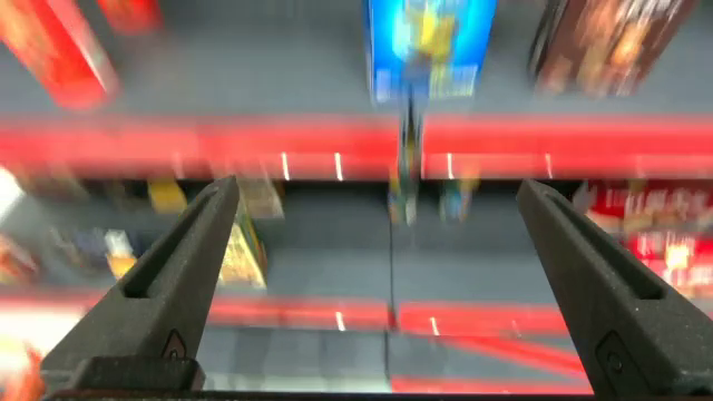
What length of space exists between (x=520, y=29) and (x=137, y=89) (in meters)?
0.404

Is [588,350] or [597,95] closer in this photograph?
[588,350]

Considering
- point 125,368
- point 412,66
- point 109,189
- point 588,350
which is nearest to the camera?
point 125,368

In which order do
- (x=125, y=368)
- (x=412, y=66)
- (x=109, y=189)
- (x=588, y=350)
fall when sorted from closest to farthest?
(x=125, y=368) → (x=588, y=350) → (x=412, y=66) → (x=109, y=189)

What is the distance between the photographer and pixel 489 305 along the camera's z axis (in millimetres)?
605

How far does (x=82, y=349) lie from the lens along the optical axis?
0.067 m

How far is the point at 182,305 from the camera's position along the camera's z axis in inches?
3.30

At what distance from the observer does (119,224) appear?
744mm

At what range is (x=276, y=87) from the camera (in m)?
0.355

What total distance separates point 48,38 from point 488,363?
0.964m

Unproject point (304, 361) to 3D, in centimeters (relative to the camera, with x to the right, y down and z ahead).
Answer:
(-13.8, 40.0, 90.9)

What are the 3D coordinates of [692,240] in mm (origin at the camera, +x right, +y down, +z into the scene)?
(501, 60, 559)

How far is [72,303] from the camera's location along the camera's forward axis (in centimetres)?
67.3

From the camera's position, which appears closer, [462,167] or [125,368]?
[125,368]

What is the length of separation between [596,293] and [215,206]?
0.339 feet

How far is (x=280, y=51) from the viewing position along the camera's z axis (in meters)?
0.395

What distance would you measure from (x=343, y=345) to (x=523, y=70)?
2.551ft

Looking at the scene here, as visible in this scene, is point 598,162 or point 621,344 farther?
point 598,162

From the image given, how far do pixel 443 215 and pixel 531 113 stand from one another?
0.399 metres

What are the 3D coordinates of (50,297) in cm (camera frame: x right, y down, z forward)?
(-58.2, 18.4, 68.1)

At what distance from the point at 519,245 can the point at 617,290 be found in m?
0.633

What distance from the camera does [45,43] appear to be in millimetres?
311

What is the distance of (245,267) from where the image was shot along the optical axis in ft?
2.123
